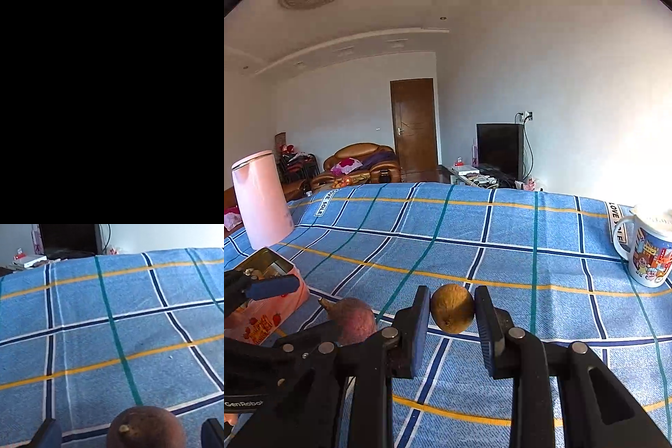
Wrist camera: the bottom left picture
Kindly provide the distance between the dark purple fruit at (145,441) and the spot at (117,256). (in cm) 31 cm
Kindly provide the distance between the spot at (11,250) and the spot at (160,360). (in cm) 349 cm
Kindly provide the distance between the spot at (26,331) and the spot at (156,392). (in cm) 19 cm
